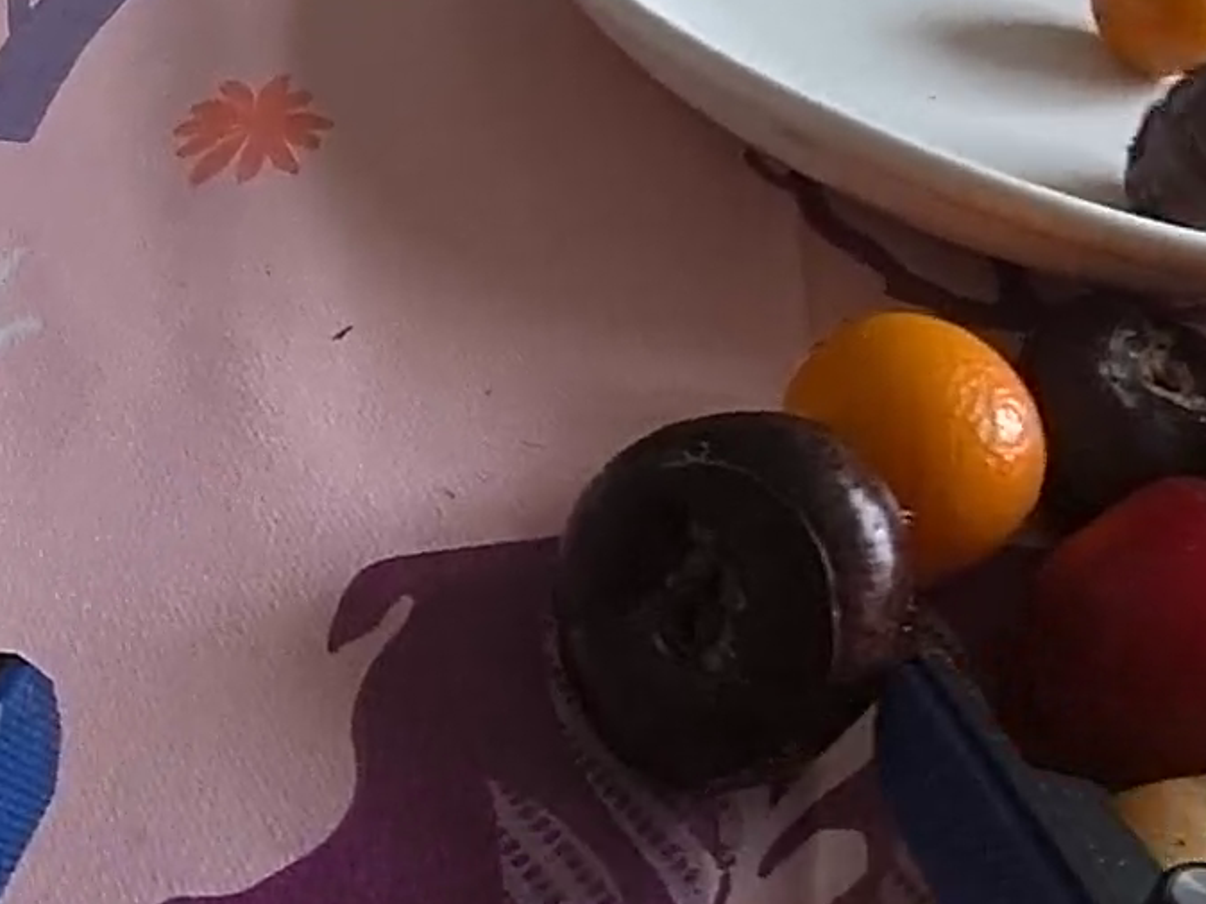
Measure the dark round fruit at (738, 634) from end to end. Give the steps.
True size ≈ 4.1 cm
Opposite edges: (705, 415), (760, 778)
Size in the image = √((760 − 705)² + (778 − 415)²) = 367 px
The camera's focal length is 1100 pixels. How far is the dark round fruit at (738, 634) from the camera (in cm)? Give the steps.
Distance from the camera = focal length × true size / size in the image = 1100 × 4.1 / 367 = 12.3 cm
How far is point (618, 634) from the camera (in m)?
0.124
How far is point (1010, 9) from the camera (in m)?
0.236
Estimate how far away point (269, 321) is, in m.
0.180
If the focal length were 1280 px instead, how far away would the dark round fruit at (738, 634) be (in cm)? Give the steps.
Distance from the camera = focal length × true size / size in the image = 1280 × 4.1 / 367 = 14.3 cm
